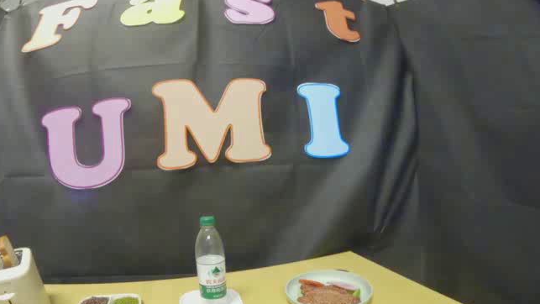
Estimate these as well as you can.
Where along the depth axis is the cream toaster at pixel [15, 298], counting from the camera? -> 253 millimetres
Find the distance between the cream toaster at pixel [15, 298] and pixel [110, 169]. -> 493 millimetres
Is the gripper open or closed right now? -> No gripper is visible in this photo, so it's not possible to tell.
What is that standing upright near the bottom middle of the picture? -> It is a clear plastic bottle with a green cap and a white and green label.
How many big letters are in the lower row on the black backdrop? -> Three letters.
